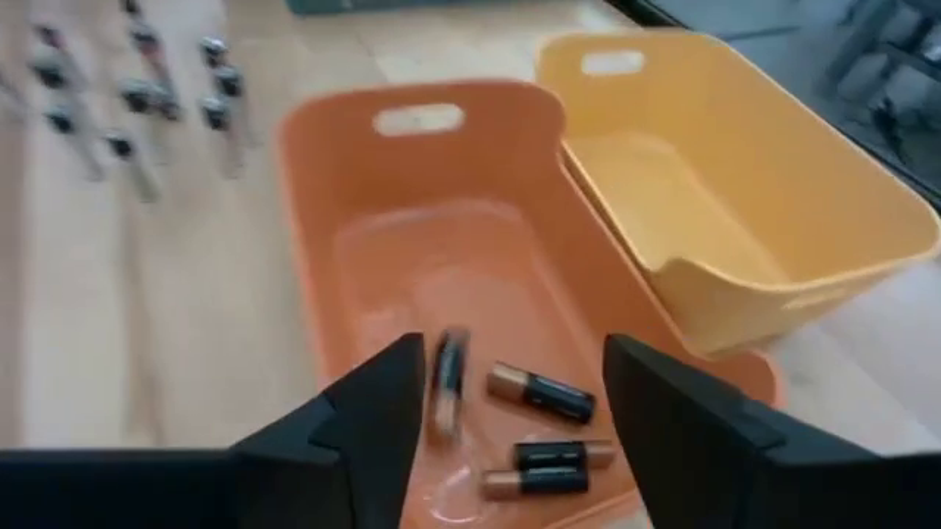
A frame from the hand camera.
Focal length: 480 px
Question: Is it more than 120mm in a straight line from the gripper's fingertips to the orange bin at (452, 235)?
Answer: yes

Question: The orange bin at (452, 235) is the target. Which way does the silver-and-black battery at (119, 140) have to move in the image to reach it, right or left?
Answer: right

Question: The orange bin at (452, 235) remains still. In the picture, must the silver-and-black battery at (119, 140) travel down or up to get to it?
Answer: down

